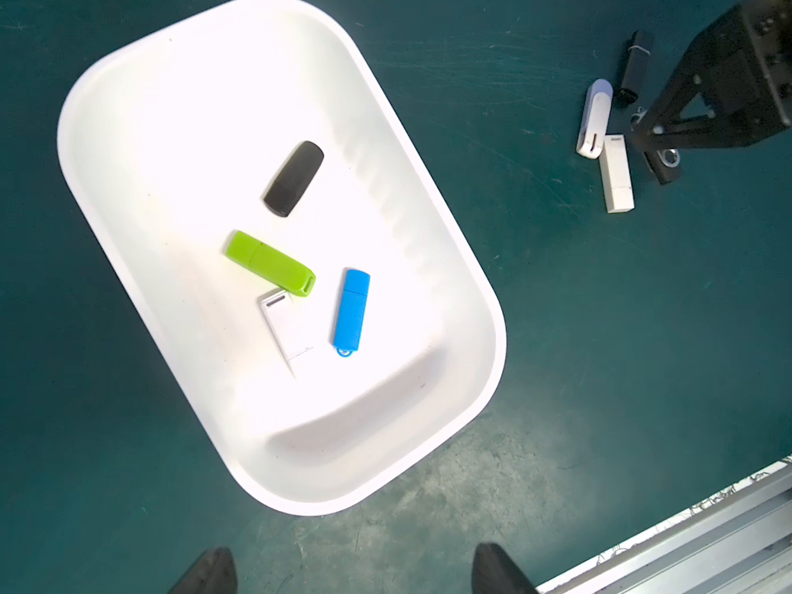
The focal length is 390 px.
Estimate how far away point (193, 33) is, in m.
0.197
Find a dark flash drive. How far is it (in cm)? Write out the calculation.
Position in the image: (291, 183)
Edge pixels: (272, 211), (316, 145)
Apparent size = √((316 − 272)² + (211 − 145)²) = 79 px
Actual size ≈ 5.2 cm
Depth = focal length × actual size ÷ apparent size = 390 × 5.2 ÷ 79 = 25.7 cm
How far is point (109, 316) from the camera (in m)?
0.240
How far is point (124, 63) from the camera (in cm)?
19.0
